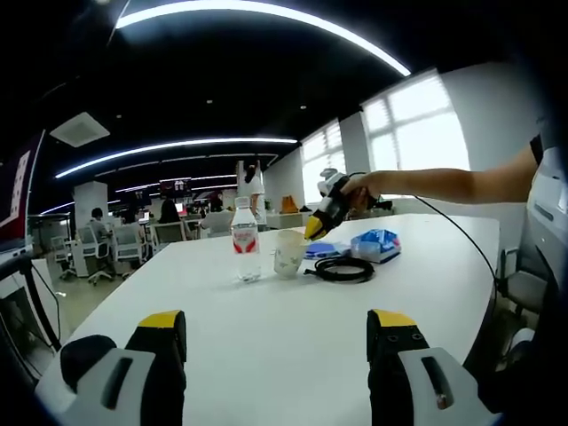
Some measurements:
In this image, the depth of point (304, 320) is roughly 23.2 cm.
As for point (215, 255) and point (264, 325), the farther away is point (215, 255).
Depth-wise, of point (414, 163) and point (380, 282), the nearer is point (380, 282).
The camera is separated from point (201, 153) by 478.7 cm.
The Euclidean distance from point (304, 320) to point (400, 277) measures 22.9 cm.
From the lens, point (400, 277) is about 31.7 cm away.
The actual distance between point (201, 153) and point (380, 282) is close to 556.2 cm.
